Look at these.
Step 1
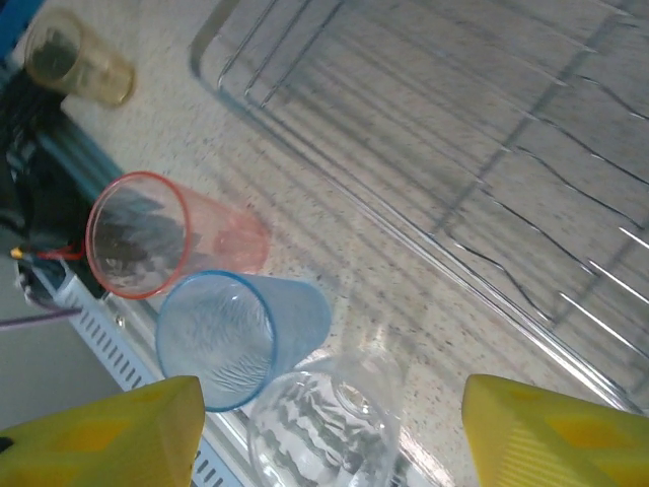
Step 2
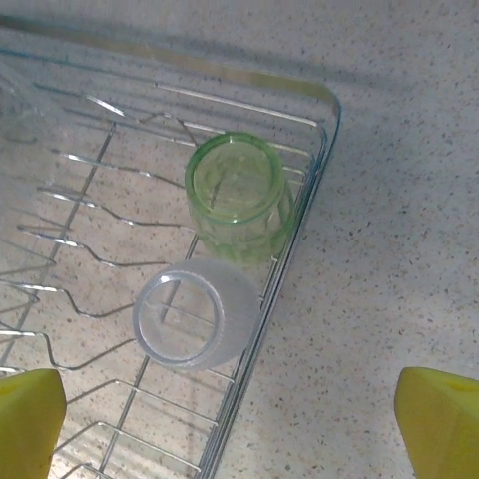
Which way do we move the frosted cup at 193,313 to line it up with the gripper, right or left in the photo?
right
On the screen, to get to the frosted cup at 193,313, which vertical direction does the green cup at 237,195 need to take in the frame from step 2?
down
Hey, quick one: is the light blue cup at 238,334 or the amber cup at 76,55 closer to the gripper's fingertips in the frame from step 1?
the light blue cup
